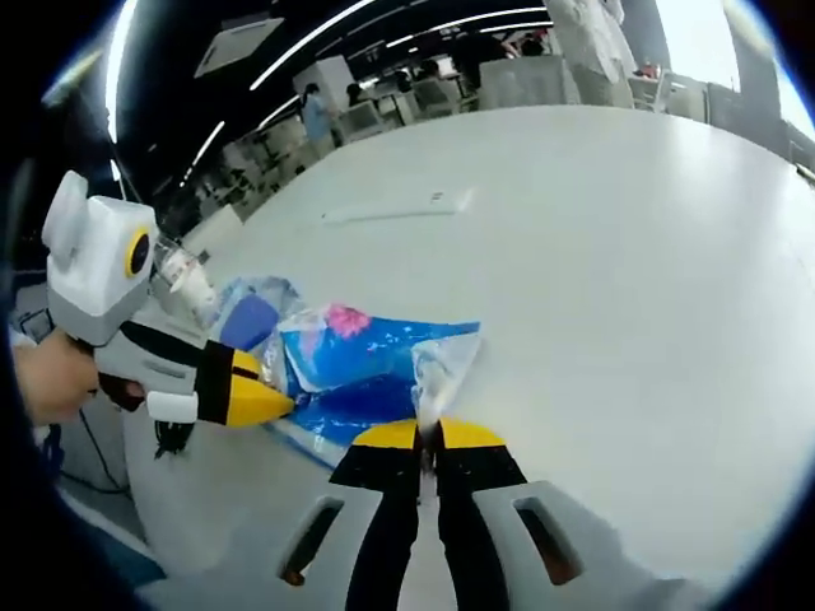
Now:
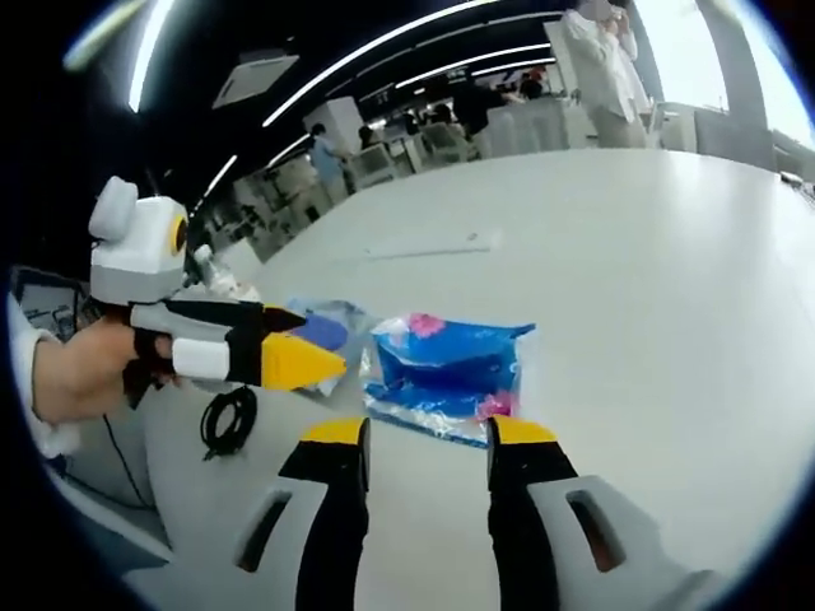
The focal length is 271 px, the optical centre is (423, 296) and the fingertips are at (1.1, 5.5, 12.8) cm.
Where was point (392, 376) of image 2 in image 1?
[297, 388]
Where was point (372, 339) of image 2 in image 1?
[281, 339]
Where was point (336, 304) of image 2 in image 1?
[275, 282]
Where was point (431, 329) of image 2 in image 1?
[352, 327]
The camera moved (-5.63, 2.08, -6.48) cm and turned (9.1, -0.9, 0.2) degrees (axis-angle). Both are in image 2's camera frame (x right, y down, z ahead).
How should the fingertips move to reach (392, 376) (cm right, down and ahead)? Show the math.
Same point in image 1: (297, 388)
Lens distortion: too large to triangulate
Estimated depth ≈ 22.3 cm
Right of the camera ≈ -2.6 cm
Down from the camera ≈ 6.8 cm
From the fingertips = (right, down, depth) - fingertips = (-2.6, 6.8, 22.3) - (1.1, 5.5, 12.8) = (-3.7, 1.3, 9.5) cm
If I closed now, would that point be between the fingertips? no
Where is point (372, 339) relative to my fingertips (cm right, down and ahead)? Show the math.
Same point in image 1: (281, 339)
Lens distortion: too large to triangulate
Estimated depth ≈ 23.2 cm
Right of the camera = (x - centre x) × depth / focal length = (372 - 423) × 23.2 / 271 = -4.4 cm
Down from the camera = (y - centre y) × depth / focal length = (339 - 296) × 23.2 / 271 = 3.7 cm
From the fingertips = (right, down, depth) - fingertips = (-4.4, 3.7, 23.2) - (1.1, 5.5, 12.8) = (-5.5, -1.8, 10.4) cm
If I closed now, would that point be between the fingertips? no
